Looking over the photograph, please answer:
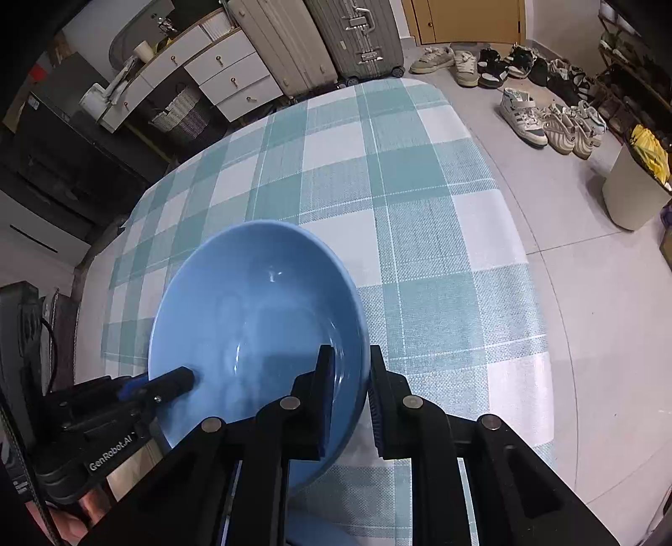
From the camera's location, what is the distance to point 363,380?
101 mm

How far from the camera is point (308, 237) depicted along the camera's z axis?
0.135 meters

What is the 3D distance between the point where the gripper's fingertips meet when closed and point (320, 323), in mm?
48

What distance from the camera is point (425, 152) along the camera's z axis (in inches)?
9.13

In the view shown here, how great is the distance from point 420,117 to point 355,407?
0.310 m

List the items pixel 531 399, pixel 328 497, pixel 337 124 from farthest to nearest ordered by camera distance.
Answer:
pixel 337 124 > pixel 328 497 > pixel 531 399

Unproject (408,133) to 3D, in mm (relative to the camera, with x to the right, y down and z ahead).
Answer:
(69, -177, 246)

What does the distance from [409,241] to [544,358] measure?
5.79 inches

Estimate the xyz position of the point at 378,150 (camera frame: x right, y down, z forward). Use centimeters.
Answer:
(3.3, -15.2, 25.0)

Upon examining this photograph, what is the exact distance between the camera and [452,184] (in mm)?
212

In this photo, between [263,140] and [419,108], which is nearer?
[419,108]

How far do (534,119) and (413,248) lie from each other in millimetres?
946

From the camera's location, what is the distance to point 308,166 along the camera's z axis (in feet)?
0.897

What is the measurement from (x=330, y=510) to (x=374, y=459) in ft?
0.219

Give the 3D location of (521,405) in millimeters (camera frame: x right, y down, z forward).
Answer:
(128, 84, 143)

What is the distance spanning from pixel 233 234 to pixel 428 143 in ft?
0.709

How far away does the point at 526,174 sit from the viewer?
2.086 feet

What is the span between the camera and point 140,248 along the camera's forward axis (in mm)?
359

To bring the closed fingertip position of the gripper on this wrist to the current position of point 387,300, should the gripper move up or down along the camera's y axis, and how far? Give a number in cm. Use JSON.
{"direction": "up", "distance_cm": 2.9}

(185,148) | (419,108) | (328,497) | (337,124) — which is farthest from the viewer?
(185,148)

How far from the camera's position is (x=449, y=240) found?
19.8 centimetres

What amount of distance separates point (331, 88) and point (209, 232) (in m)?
1.201

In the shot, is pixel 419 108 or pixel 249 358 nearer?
pixel 249 358

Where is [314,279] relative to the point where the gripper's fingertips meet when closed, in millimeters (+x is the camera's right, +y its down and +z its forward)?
(-22, -43, 31)

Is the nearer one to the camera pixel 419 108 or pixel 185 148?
pixel 419 108

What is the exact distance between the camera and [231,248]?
0.167 metres

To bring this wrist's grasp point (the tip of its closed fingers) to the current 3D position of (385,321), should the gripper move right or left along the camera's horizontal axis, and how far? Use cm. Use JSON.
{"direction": "right", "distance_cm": 2.8}
